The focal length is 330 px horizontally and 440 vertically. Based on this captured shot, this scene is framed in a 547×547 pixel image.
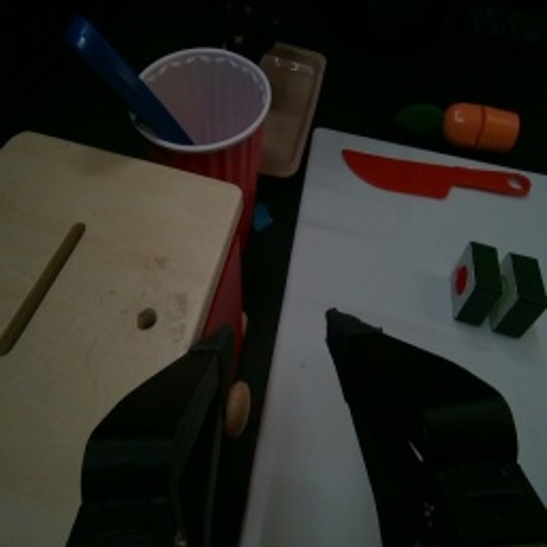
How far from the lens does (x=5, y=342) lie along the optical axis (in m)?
0.127

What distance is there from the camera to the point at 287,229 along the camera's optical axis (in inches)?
11.88

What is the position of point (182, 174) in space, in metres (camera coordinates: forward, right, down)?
(0.176, -0.050, -0.041)

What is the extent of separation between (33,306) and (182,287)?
6.2 cm

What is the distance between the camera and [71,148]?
0.603 feet

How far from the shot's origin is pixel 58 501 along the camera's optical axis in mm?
104

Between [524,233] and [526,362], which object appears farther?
[524,233]

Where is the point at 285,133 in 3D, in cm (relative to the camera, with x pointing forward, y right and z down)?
(36.6, 1.1, -11.8)

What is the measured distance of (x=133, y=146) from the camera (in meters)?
0.351

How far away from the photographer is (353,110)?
0.392 metres

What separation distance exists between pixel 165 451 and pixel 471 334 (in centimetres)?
24.7

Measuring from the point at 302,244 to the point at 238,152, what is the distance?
0.103m

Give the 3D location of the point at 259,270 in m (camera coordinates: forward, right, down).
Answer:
(0.278, -0.013, -0.003)

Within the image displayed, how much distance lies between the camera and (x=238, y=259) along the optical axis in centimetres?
17.9

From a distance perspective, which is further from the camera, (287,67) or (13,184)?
(287,67)

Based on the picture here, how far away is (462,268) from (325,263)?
0.105 meters

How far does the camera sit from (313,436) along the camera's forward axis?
210 mm

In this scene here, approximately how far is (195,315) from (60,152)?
0.116m

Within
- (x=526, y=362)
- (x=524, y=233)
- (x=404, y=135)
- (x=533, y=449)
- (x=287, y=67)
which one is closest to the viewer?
(x=533, y=449)

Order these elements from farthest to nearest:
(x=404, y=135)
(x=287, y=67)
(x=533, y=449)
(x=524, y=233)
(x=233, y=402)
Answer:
1. (x=287, y=67)
2. (x=404, y=135)
3. (x=524, y=233)
4. (x=533, y=449)
5. (x=233, y=402)

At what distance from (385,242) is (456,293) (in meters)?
0.065

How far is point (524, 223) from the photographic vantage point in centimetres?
30.9

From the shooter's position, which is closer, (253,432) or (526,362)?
(253,432)
